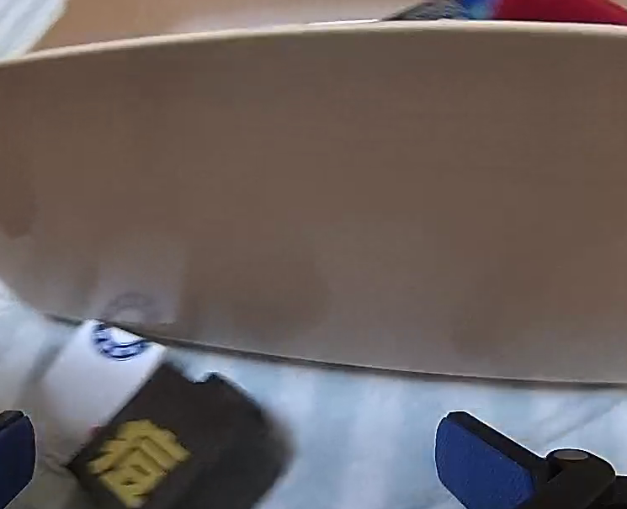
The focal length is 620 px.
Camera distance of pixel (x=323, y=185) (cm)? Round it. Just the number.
11
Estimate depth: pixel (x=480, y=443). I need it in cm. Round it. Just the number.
11
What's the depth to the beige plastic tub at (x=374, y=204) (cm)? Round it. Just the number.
11
